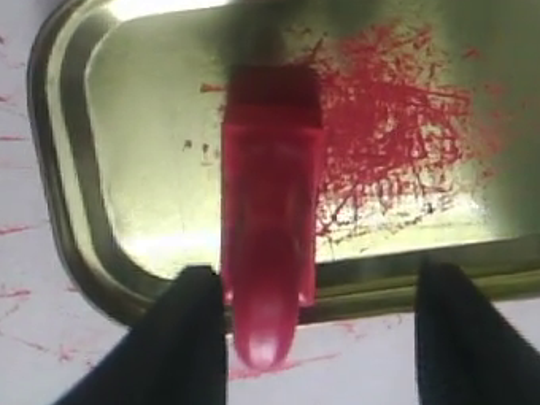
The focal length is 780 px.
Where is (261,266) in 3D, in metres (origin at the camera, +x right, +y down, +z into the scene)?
(-0.002, 0.012, 0.147)

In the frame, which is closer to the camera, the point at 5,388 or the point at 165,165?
the point at 165,165

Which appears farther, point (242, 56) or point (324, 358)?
point (324, 358)

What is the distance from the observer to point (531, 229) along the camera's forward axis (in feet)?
0.619

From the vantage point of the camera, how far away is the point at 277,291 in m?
0.146

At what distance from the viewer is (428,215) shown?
187 millimetres

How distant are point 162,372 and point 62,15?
0.094 meters

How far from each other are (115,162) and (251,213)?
0.043m

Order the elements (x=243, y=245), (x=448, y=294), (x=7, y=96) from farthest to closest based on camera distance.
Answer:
1. (x=7, y=96)
2. (x=243, y=245)
3. (x=448, y=294)

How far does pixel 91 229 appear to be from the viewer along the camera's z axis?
0.613 ft

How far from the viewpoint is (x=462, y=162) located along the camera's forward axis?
0.182 m

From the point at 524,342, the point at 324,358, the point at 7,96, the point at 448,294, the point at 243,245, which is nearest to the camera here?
the point at 524,342

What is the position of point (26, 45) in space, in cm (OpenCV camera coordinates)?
(-5.3, -3.4, 17.1)

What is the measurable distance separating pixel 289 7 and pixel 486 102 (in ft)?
0.166

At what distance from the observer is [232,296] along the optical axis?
15.1 centimetres

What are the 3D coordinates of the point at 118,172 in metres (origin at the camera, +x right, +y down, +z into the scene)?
(-0.035, -0.007, 0.181)

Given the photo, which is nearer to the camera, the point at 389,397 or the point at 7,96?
the point at 7,96

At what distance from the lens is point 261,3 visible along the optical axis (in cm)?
16.6

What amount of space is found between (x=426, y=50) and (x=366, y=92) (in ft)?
0.054

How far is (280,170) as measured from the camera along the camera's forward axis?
157 mm

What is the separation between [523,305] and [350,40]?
81 mm

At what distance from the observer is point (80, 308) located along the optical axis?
197mm

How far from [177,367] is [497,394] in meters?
0.042
